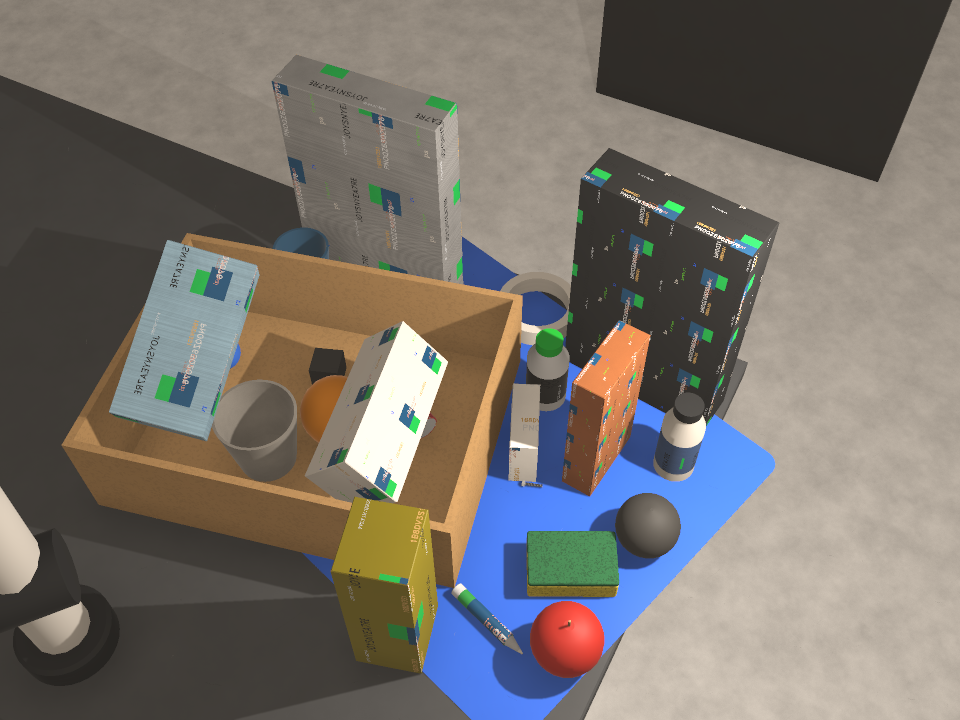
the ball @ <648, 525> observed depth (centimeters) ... 101.8
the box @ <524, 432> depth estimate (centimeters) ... 107.7
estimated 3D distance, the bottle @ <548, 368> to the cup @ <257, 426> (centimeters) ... 33.1
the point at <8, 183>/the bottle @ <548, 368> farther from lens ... point at <8, 183>
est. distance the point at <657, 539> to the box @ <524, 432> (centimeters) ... 17.6
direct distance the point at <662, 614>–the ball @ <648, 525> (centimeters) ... 76.2
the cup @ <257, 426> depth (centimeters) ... 114.2
